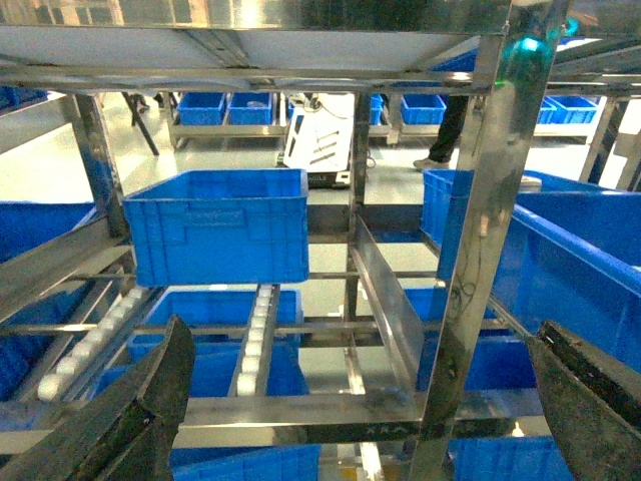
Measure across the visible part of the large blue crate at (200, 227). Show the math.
True span ~ 30.2 cm
Endpoints: (131, 229), (306, 225)
Apparent span = sqrt((306 - 131)**2 + (229 - 225)**2) = 175 px
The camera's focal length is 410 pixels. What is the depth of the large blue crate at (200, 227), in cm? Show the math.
Depth = focal length * true span / apparent span = 410 * 30.2 / 175 = 70.8 cm
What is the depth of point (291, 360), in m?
0.864
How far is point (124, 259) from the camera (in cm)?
110.3
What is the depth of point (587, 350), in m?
0.086
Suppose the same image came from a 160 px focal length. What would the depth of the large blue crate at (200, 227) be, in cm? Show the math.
Depth = focal length * true span / apparent span = 160 * 30.2 / 175 = 27.6 cm
